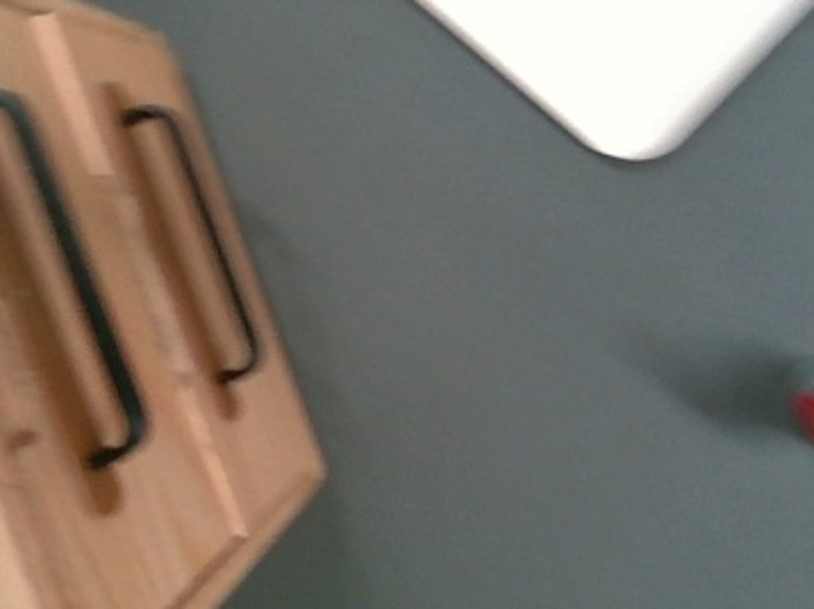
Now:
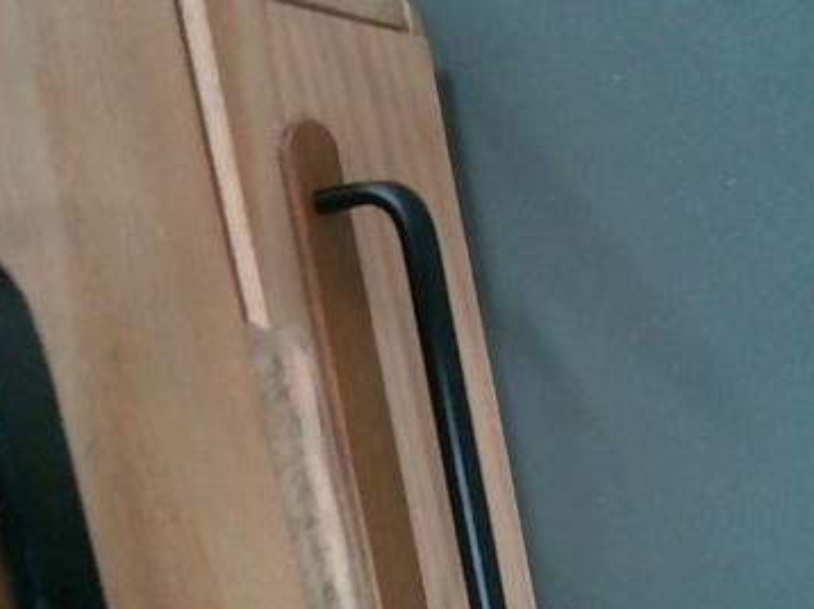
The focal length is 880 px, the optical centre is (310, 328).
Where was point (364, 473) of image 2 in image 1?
[170, 260]
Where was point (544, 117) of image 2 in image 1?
[246, 87]
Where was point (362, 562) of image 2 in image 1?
[176, 302]
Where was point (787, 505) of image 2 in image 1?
[414, 280]
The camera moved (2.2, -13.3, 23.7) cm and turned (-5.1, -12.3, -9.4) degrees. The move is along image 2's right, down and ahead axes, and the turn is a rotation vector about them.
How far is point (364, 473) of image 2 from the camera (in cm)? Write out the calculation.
Same point in image 1: (170, 260)
Lens distortion: small
Corrected for the turn = (170, 260) rotated by (5.1, 12.3, 9.4) degrees = (378, 175)
Disparity in y = 175 - 473 = -298 px
Pixels from centre = 175 - 328 = -153 px
Depth = (focal length * move down - pixels from centre * move ahead) / disparity = (880 * (-13.3) - (-153) * 23.7) / (-298) = (-11704 - (-3626.1)) / (-298) = -8077.9 / (-298) = 27.1 cm
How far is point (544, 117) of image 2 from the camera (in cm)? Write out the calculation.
Same point in image 1: (246, 87)
Lens distortion: small
Corrected for the turn = (246, 87) rotated by (5.1, 12.3, 9.4) degrees = (485, 5)
Disparity in y = 5 - 117 = -112 px
Pixels from centre = 5 - 328 = -323 px
Depth = (focal length * move down - pixels from centre * move ahead) / disparity = (880 * (-13.3) - (-323) * 23.7) / (-112) = (-11704 - (-7655.1)) / (-112) = -4048.9 / (-112) = 36.2 cm
